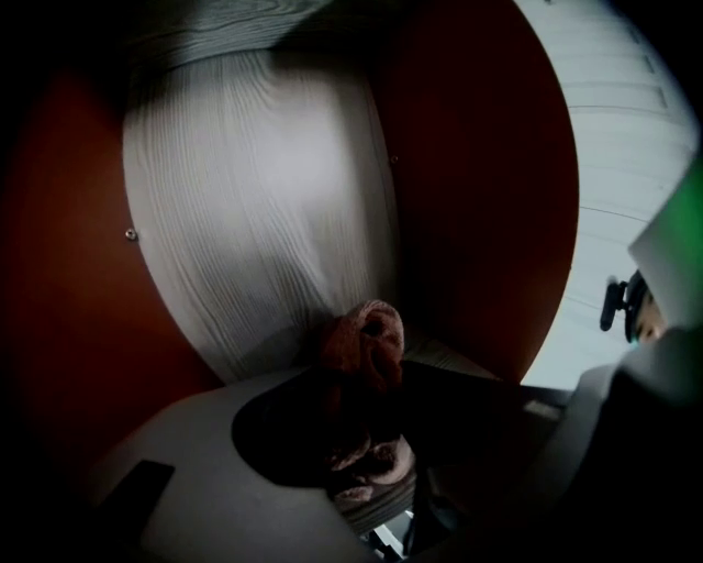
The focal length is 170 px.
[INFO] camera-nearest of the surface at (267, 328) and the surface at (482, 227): The surface at (482, 227).
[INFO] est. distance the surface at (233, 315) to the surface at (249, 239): 5.6 centimeters.
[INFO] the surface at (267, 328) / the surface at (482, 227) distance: 16.3 centimeters.
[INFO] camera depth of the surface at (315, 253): 12.1 centimeters.
